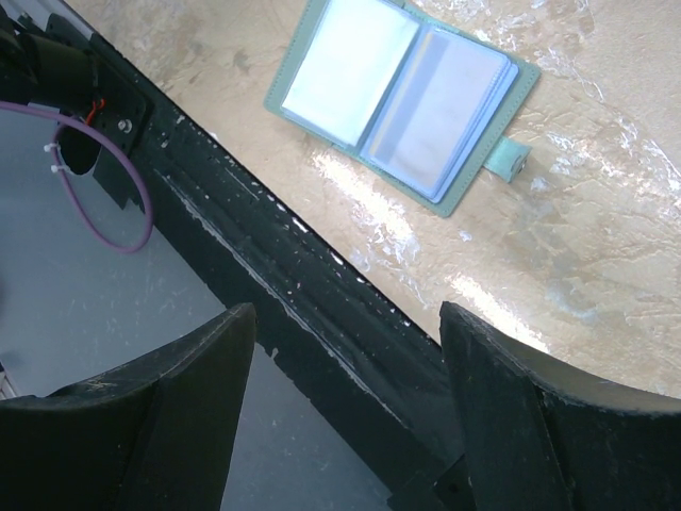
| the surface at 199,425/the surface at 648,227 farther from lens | The surface at 648,227. |
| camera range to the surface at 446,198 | 27.6 cm. |
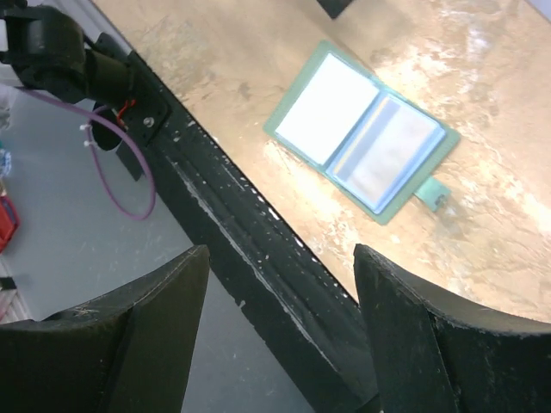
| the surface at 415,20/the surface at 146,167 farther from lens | The surface at 146,167. |
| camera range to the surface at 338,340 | 33.9 cm. |
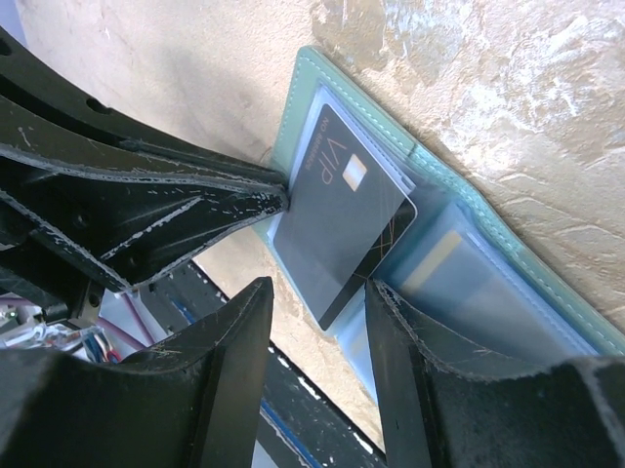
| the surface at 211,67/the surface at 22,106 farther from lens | The surface at 211,67. |
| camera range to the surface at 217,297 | 28.1 cm. |
